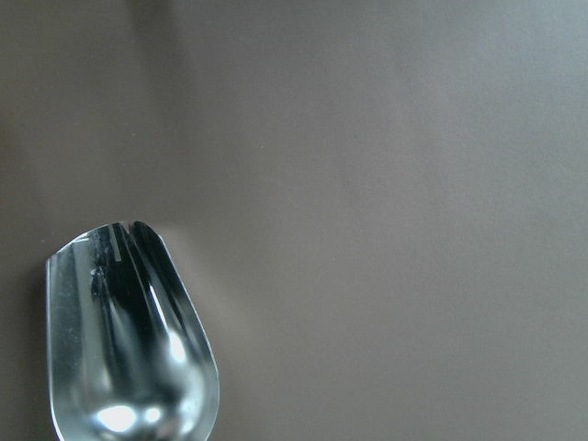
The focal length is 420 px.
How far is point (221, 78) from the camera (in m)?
0.264
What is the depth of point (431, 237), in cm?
28.1
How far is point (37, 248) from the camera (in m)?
0.269
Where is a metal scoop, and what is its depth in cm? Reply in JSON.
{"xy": [133, 374], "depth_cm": 25.7}
